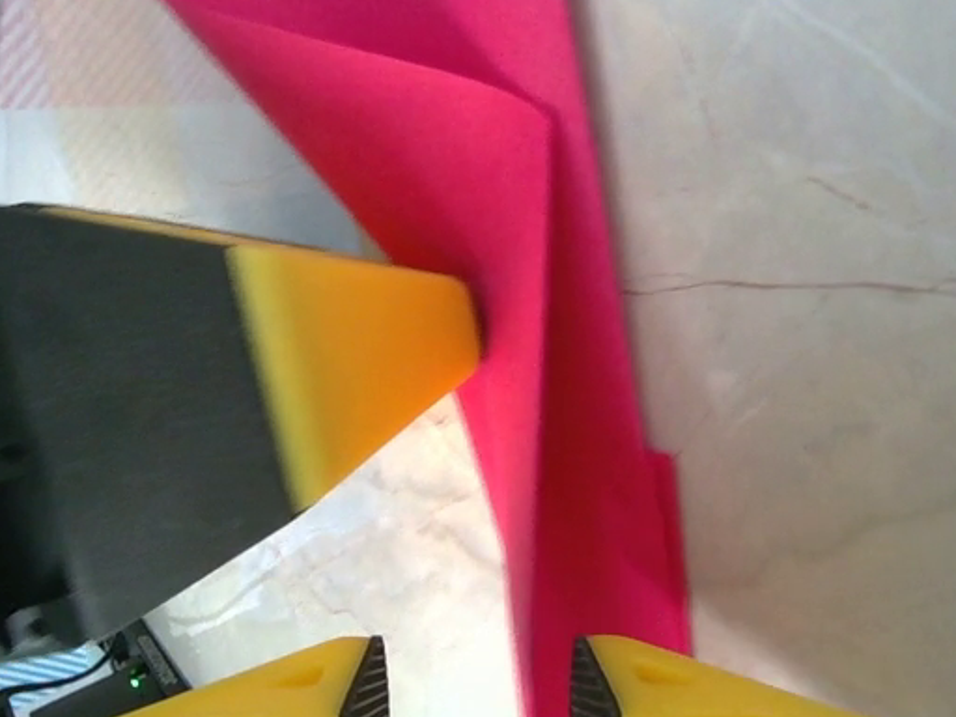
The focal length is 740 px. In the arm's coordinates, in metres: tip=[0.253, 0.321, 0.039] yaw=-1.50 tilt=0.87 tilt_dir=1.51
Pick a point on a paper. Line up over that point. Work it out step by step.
Paper: at (413, 68)
Where the gripper would land: (617, 587)
Offset right in the picture ≈ -0.036 m
Offset up in the picture ≈ 0.073 m
Picture right, in the arm's axes = (cos(yaw), sin(yaw)) = (cos(-1.50), sin(-1.50)) = (0.071, -0.997)
Picture up, in the arm's axes = (-sin(yaw), cos(yaw)) = (0.997, 0.071)
Move = offset right × picture right + offset up × picture up = -0.036 × (0.071, -0.997) + 0.073 × (0.997, 0.071) = (0.070, 0.041) m
New position = tip + move = (0.253, 0.321) + (0.070, 0.041) = (0.323, 0.362) m
Distance to move = √(0.070² + 0.041²) = 0.081 m
Already lined up (within 0.02 m)? 0.081 ≥ 0.02, so no
